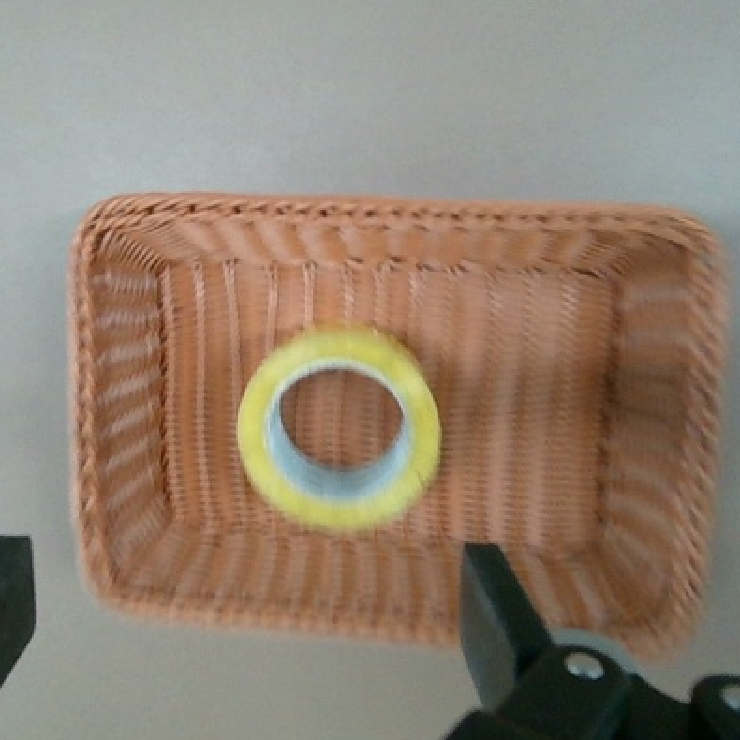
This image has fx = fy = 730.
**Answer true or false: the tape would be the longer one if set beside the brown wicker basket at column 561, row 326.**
False.

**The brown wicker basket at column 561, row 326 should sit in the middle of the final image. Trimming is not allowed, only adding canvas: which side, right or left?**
Right.

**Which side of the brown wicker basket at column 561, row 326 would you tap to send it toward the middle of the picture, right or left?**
Right.

